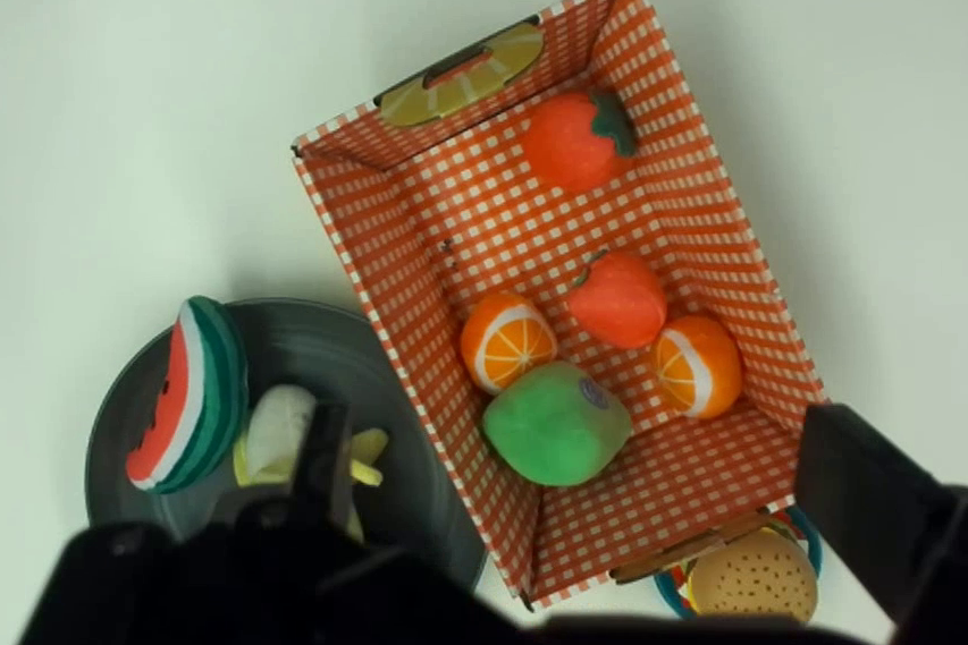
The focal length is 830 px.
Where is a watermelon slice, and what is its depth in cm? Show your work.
Location: (196, 396)
Opposite edges: (168, 493), (227, 317)
Size in the image = √((227 - 168)² + (493 - 317)²) = 186 px
True size ≈ 11.1 cm
Distance = focal length · true size / size in the image = 830 · 11.1 / 186 = 49.5 cm
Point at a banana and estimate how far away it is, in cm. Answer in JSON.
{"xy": [278, 431], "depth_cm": 47.4}
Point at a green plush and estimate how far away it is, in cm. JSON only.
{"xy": [557, 424], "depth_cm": 42.4}
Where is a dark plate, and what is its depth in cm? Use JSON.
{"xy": [118, 424], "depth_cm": 51.8}
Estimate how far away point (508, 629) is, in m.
0.09
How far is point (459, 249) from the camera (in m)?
0.49
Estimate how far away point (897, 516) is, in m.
0.13
